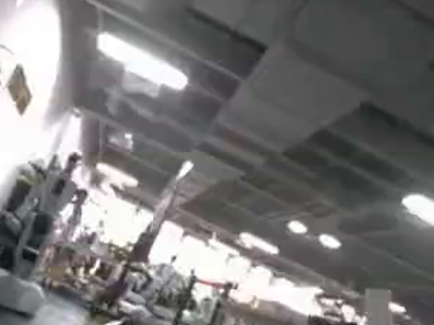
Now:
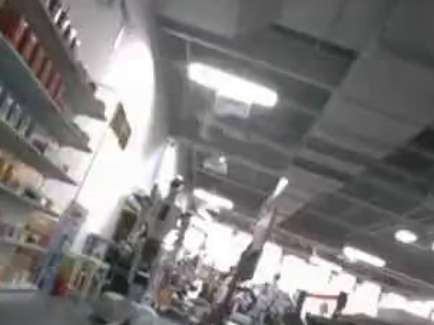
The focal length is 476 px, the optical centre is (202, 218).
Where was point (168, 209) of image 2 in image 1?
[63, 184]
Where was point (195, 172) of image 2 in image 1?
[101, 146]
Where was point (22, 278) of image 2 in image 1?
out of view
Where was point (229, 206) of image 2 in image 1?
[134, 184]
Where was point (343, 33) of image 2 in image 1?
[253, 26]
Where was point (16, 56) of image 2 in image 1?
out of view
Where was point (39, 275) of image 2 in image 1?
out of view
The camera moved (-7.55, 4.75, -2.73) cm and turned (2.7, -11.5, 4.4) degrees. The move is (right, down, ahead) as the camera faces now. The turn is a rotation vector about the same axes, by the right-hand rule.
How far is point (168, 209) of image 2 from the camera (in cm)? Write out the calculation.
Match in image 1: (63, 184)
Lens distortion: small
Without the rotation = (63, 184) rotated by (-2.7, 11.5, -4.4) degrees = (161, 214)
Disparity in x = 161 - 168 = -7 px, too small to triangulate
Depth by eye ~ 507.5 cm
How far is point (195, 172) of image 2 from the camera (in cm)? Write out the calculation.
Match in image 1: (101, 146)
Lens distortion: small
Without the rotation = (101, 146) rotated by (-2.7, 11.5, -4.4) degrees = (194, 174)
Disparity in y = 174 - 172 = 2 px, too small to triangulate
Depth by eye ~ 950.8 cm
